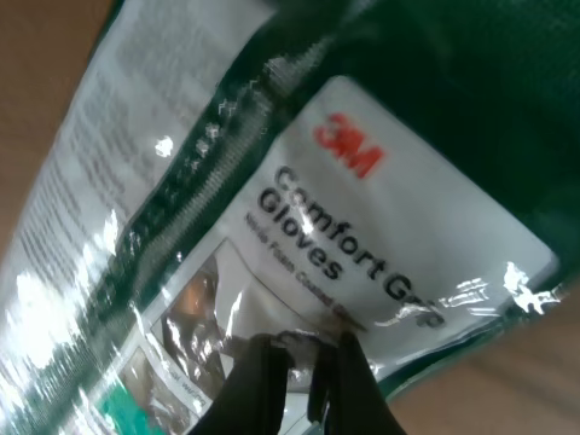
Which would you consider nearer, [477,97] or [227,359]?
[477,97]

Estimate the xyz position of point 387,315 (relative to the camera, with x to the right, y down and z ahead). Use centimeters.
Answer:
(2.3, 2.3, 9.3)

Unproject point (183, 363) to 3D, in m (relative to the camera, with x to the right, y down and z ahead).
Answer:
(-0.032, 0.043, 0.116)

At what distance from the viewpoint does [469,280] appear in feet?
0.29

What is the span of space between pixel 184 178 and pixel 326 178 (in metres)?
0.04

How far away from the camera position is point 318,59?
90 mm

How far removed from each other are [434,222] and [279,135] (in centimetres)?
4.1

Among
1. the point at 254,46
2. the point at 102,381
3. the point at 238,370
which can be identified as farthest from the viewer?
the point at 102,381

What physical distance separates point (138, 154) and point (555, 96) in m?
0.10

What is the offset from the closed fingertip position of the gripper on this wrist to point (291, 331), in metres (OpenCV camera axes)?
(0.004, -0.006, 0.005)

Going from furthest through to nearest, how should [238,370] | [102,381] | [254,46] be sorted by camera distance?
[102,381]
[254,46]
[238,370]

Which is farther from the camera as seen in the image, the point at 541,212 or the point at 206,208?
the point at 206,208

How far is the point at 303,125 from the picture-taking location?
9.3 centimetres

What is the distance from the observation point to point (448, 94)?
3.32 inches

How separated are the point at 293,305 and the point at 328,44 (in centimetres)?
6.3

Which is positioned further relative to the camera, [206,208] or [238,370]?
[206,208]

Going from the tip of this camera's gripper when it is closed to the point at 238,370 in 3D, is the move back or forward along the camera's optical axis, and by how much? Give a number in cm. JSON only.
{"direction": "back", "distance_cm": 1.9}

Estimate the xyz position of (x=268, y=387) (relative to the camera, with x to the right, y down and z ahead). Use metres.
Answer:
(-0.004, 0.030, 0.069)

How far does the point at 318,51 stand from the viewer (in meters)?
0.09

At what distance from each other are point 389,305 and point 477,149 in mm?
39

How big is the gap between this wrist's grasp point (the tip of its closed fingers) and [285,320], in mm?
10

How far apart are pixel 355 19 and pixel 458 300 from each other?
6.7 cm

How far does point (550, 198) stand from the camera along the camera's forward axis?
0.08 m

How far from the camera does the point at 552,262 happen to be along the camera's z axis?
8.3 centimetres

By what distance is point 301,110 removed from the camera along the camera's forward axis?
0.304 ft

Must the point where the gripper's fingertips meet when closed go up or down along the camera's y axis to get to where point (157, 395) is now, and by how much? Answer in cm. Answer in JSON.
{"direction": "down", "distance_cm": 2.2}

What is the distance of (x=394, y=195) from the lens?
0.09 metres
